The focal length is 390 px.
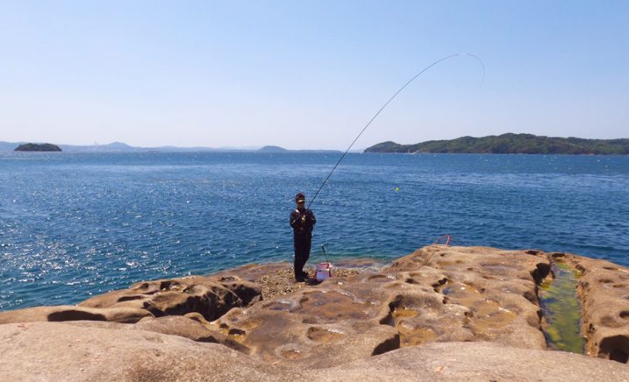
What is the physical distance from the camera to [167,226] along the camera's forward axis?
109 feet

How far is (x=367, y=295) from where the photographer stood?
12.2m

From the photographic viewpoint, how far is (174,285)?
1410cm

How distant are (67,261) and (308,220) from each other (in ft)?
55.0

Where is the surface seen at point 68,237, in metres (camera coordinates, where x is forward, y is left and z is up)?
(28.98, 17.92, -3.45)

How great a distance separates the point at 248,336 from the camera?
31.3ft

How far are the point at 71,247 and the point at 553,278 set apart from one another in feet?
92.9

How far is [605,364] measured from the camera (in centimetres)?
576

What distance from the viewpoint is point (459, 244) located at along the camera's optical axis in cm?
2837

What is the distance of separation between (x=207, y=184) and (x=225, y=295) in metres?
59.5

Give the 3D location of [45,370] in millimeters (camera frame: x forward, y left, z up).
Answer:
(4772, 3235, -2161)

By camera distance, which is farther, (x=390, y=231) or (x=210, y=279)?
(x=390, y=231)

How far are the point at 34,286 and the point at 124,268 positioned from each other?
4141 mm

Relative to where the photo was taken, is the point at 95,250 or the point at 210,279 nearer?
the point at 210,279

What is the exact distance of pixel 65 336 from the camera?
5.65m

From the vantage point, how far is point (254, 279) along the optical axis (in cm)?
1841

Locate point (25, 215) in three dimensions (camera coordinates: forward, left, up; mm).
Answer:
(37287, 26996, -2363)

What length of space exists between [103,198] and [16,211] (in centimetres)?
1079

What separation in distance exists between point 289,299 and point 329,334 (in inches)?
114

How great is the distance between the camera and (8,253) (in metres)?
24.8

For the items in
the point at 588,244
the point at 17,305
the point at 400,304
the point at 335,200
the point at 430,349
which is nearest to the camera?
the point at 430,349

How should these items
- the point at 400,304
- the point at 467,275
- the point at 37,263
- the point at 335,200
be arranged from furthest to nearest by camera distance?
the point at 335,200
the point at 37,263
the point at 467,275
the point at 400,304

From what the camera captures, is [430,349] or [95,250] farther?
[95,250]
